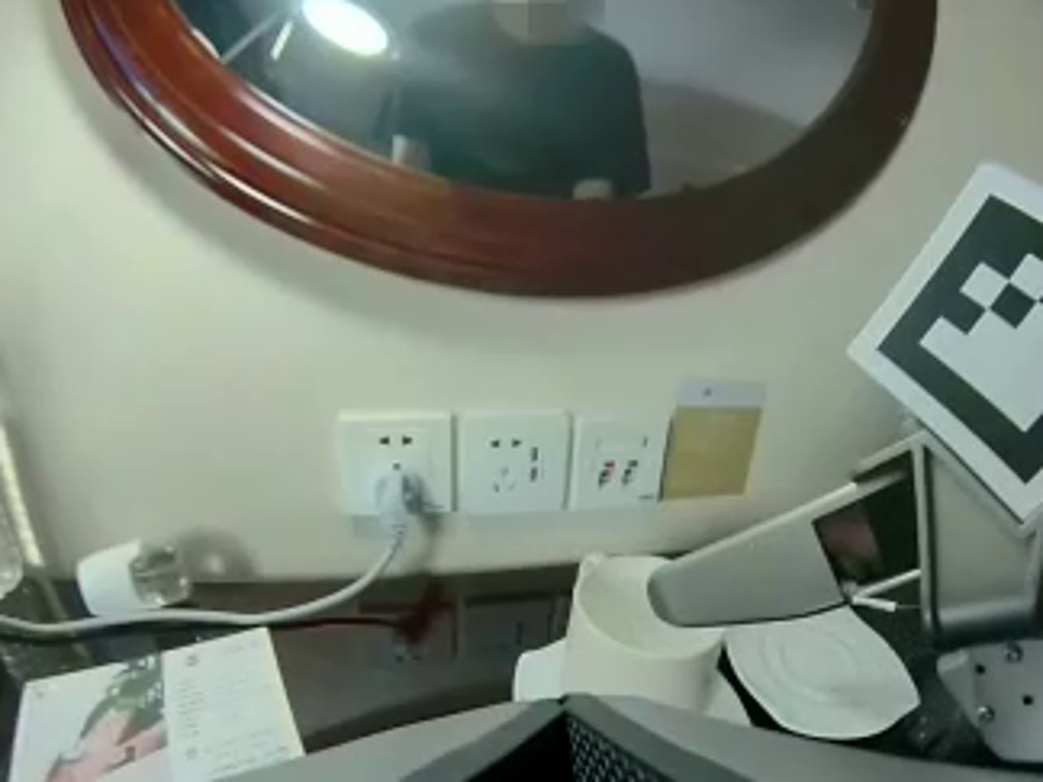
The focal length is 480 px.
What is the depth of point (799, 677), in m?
0.315
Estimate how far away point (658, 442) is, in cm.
43.5
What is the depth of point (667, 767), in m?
0.075
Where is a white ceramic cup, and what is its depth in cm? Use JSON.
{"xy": [619, 645], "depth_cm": 21.6}
